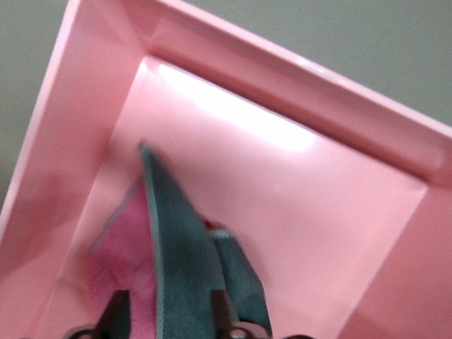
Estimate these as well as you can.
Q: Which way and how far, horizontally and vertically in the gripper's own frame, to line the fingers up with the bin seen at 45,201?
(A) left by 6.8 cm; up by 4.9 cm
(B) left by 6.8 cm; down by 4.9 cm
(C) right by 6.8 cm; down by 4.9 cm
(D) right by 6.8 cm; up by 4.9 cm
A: A
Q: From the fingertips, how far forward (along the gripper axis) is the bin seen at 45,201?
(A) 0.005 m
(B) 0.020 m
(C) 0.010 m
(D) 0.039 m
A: B
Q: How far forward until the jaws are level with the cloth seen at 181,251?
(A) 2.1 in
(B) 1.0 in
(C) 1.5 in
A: A
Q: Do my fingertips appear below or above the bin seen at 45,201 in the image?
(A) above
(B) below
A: B
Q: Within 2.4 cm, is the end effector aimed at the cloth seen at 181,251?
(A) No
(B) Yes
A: B
